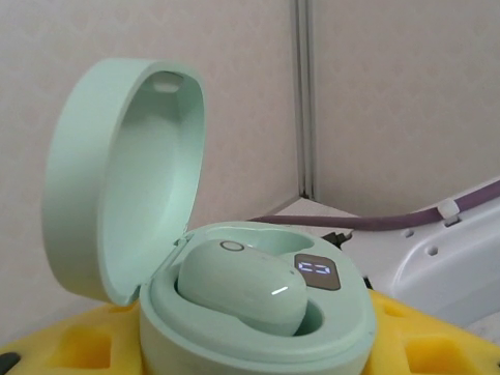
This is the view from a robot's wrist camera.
<question>Where the smooth mint earbud is the reference, is the mint-green rounded plastic charging case located at 126,151 right or left of it in the photo?</question>
<answer>Left.</answer>
<question>In screen terms, is the smooth mint earbud up or down from the mint-green rounded plastic charging case located at 126,151?</question>
<answer>Down.</answer>
